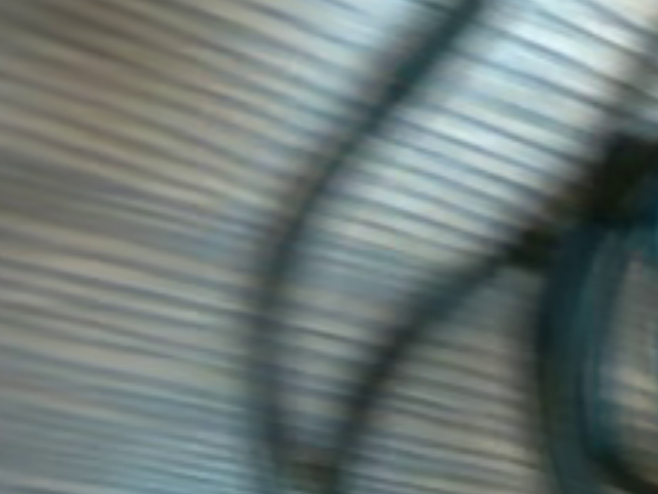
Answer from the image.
depth of the surface at column 591, row 449
Options: 19.2 cm | 9.1 cm | 40.4 cm
19.2 cm
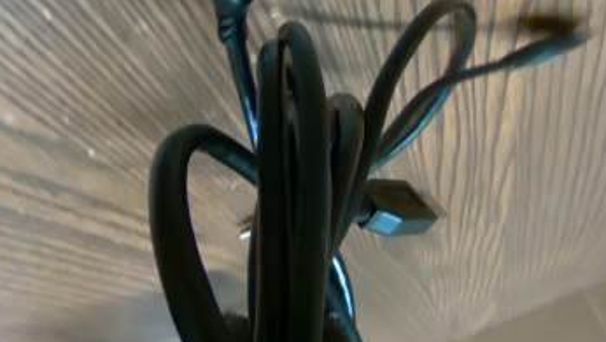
depth of the surface at column 401, row 4
Options: 18.0 cm | 11.8 cm
18.0 cm
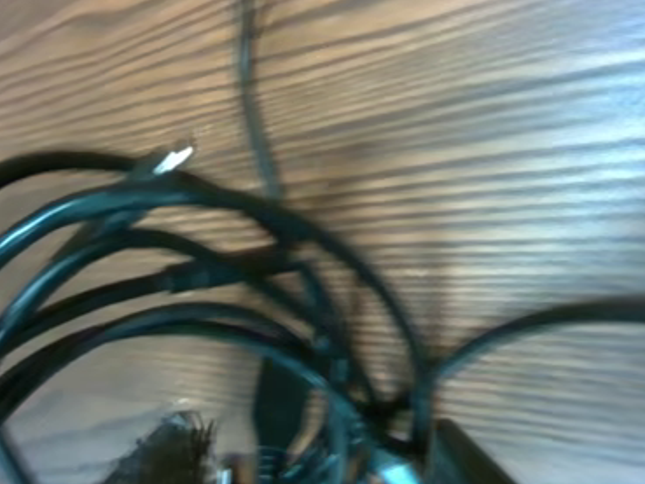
depth of the surface at column 560, row 329
Options: 13.3 cm | 46.1 cm | 24.8 cm
13.3 cm
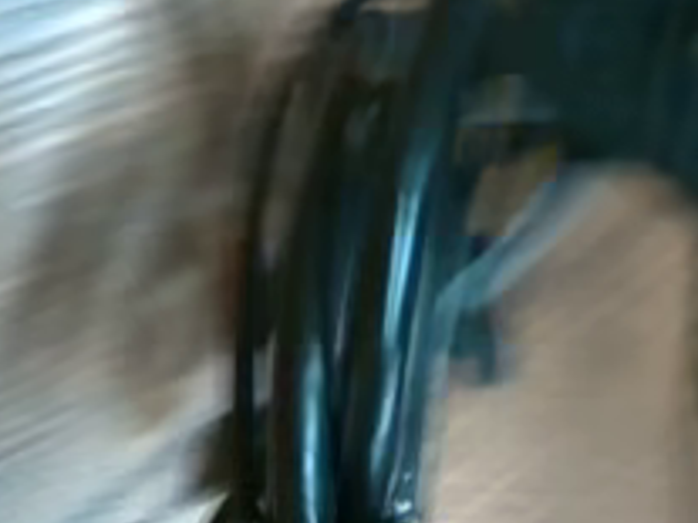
depth of the surface at column 109, row 453
Options: 13.3 cm | 22.7 cm | 38.8 cm | 7.8 cm
22.7 cm
